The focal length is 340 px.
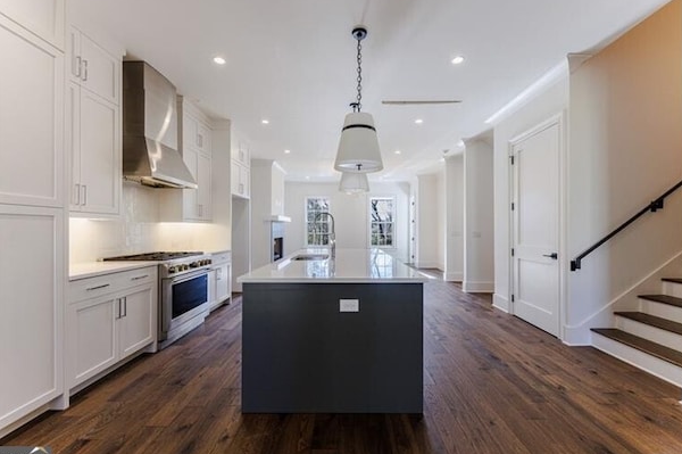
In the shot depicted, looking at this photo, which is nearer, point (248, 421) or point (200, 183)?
point (248, 421)

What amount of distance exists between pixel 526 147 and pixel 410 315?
324cm

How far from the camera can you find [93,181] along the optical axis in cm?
288

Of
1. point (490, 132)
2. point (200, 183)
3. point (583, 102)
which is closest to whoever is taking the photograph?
point (583, 102)

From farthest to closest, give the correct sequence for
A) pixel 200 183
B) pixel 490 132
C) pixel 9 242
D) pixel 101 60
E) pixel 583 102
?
pixel 490 132 > pixel 200 183 > pixel 583 102 > pixel 101 60 > pixel 9 242

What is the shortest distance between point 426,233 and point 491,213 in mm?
3454

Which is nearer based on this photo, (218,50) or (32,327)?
(32,327)

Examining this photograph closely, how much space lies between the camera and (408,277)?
2.22 meters

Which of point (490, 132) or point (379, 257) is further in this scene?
point (490, 132)

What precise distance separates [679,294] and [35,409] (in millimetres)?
5385

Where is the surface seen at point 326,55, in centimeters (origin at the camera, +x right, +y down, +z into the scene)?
(-13, -163, 321)

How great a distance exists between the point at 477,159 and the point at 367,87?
3.44m

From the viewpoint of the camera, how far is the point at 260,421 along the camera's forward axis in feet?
7.09

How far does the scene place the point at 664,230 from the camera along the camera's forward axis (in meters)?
3.43

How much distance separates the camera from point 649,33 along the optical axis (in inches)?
133

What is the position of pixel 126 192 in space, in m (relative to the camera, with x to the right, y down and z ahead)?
(-2.40, -0.38, 3.81)

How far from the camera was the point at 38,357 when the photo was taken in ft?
6.87

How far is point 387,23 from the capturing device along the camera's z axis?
8.94ft

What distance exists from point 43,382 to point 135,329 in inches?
37.3

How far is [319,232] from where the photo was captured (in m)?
11.0

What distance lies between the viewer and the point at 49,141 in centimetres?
219

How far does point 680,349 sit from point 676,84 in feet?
8.55

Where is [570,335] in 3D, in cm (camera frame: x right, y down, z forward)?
(238, 112, 348)
